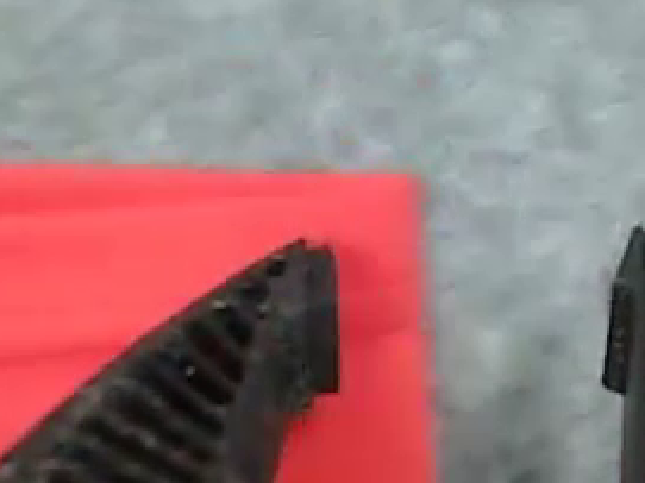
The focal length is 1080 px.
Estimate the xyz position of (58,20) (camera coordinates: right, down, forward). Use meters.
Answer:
(-0.033, -0.028, 0.138)

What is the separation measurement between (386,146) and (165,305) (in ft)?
0.120

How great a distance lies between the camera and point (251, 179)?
14.1cm

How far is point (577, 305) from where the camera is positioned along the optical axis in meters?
0.154

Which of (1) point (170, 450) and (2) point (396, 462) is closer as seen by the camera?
(1) point (170, 450)

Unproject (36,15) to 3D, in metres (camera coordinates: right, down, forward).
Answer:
(-0.036, -0.029, 0.137)

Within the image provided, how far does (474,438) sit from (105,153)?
0.065 m

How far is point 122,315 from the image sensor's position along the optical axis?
0.441 feet

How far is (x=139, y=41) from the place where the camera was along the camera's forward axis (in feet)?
0.459

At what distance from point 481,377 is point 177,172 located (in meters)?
0.052

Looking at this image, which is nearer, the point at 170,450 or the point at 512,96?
the point at 170,450

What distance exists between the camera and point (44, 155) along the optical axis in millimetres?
140

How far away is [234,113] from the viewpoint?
143mm

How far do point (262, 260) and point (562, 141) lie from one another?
0.050m

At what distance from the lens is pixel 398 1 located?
0.144 meters

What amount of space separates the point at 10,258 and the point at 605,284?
81mm

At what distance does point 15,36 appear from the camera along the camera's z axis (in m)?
0.137

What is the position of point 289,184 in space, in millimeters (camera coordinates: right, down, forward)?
(-4, -8, 143)

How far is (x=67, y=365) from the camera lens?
0.440ft

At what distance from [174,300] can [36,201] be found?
0.020 metres
